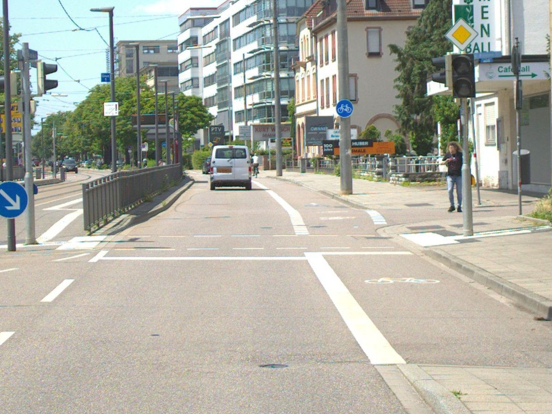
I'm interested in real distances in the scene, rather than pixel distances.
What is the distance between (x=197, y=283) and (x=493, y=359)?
26.0ft

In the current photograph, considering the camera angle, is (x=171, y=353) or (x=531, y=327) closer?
(x=171, y=353)

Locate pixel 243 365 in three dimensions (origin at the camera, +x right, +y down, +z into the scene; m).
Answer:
(-0.24, 1.17, 11.90)

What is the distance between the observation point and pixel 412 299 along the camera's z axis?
17.7m

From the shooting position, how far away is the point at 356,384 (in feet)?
35.4

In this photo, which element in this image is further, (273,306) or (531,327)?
(273,306)

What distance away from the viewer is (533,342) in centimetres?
1364

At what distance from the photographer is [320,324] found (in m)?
14.9

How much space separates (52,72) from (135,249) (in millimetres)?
3333

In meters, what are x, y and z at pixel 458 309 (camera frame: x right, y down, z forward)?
(1.88, 1.05, 16.50)

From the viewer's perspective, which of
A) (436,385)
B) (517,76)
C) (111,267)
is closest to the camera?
(436,385)

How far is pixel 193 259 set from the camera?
2411 centimetres

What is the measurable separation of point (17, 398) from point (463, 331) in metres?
5.55

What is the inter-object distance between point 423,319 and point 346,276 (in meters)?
5.37

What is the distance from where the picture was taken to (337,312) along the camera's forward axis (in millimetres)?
16034

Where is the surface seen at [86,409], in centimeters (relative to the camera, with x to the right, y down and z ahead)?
(-114, 122, 961)

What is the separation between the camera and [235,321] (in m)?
15.3

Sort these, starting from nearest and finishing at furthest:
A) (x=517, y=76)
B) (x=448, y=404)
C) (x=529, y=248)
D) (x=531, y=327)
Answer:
(x=448, y=404) < (x=531, y=327) < (x=529, y=248) < (x=517, y=76)

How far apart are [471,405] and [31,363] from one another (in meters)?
3.72

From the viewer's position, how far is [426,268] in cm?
2245

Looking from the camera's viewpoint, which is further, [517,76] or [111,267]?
[517,76]

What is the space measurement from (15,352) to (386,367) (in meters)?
2.92

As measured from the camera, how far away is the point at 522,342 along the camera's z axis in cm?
1363
